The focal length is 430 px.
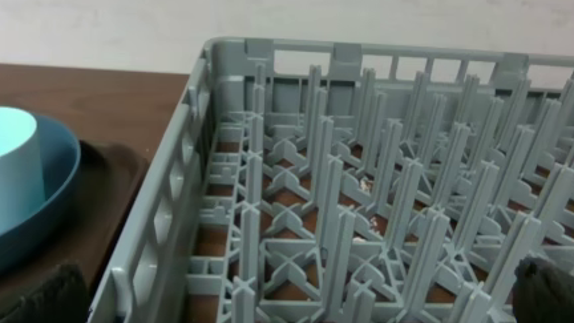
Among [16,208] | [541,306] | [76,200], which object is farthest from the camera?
[76,200]

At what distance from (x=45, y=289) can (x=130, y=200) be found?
299mm

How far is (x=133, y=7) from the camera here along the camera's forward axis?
0.558 m

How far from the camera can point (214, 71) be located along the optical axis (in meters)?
0.309

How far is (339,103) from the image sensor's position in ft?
1.113

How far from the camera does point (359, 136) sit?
336 mm

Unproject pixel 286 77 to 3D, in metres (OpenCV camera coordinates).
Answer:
(0.000, -0.064, 0.326)

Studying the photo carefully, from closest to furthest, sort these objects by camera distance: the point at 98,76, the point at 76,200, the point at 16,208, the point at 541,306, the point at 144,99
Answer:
the point at 541,306
the point at 16,208
the point at 76,200
the point at 144,99
the point at 98,76

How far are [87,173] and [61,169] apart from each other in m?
0.055

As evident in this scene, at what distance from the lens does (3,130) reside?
308 millimetres

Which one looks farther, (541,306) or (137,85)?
(137,85)

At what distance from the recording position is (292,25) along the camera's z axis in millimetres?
568

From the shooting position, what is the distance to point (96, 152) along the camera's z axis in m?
0.427

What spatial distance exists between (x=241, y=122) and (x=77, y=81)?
347 mm

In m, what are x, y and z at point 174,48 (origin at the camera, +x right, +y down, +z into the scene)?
(-0.154, -0.156, 0.588)

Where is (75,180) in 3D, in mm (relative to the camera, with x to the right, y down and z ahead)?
(-164, 14, 335)

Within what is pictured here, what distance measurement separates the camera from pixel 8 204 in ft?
0.946

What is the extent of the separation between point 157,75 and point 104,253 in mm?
344

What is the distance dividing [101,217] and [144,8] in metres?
0.322

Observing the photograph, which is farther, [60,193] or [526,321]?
[60,193]

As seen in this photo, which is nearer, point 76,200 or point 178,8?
point 76,200

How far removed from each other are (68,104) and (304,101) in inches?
12.95

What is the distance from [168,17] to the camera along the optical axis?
56.5 cm
